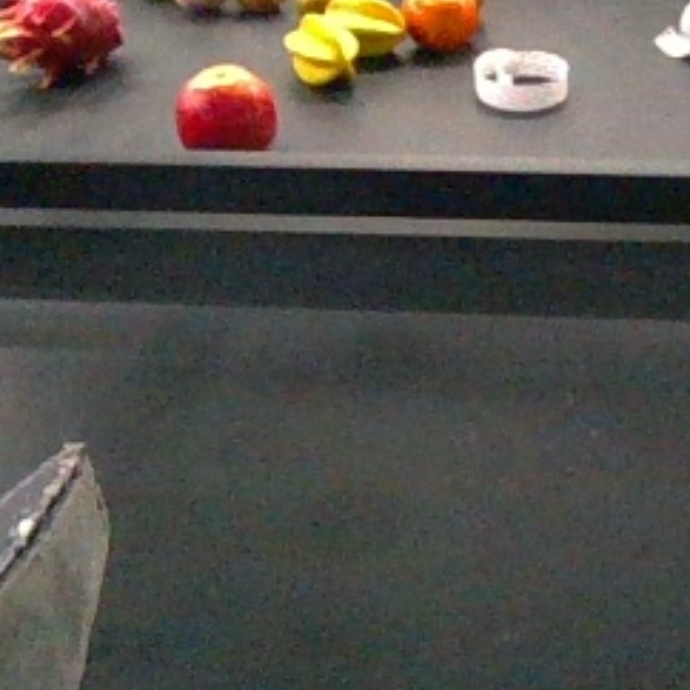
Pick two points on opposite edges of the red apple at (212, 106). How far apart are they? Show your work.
Actual size ≈ 9.0 cm
Opposite edges: (178, 106), (275, 106)
Size in pixels = 275 − 178 = 97 px
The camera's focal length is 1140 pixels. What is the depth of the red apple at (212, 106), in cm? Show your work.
Depth = focal length × actual size / size in pixels = 1140 × 9.0 / 97 = 105.8 cm
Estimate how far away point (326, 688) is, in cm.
58.9
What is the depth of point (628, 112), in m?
1.158
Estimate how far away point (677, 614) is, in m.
0.625
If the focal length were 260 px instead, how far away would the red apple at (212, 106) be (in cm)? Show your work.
Depth = focal length × actual size / size in pixels = 260 × 9.0 / 97 = 24.1 cm
